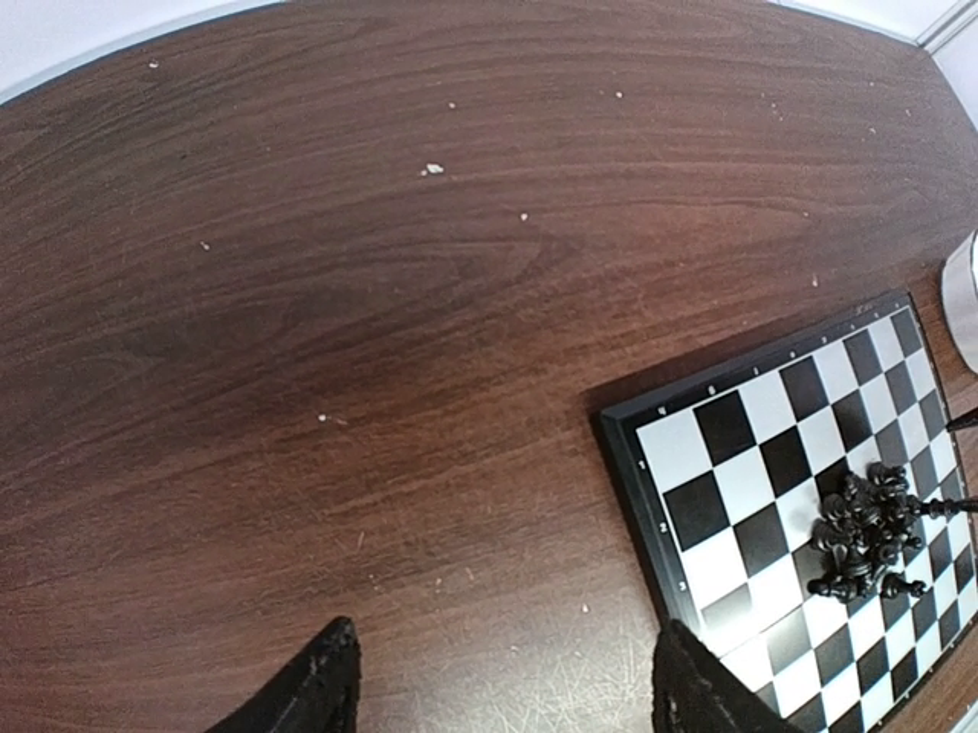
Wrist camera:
Where's the board seen at column 725, row 457 relative to the claw, left or right?
Options: left | right
right
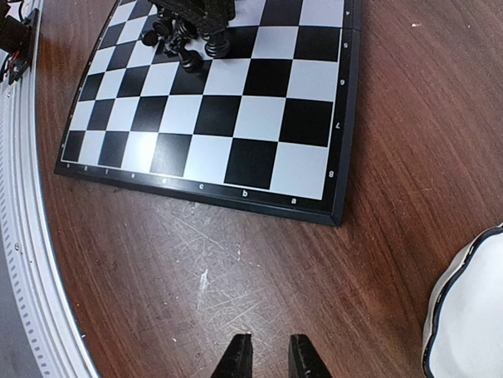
Where's the white bowl seen at column 474, row 356 relative to the claw, left or right?
Options: left | right
right
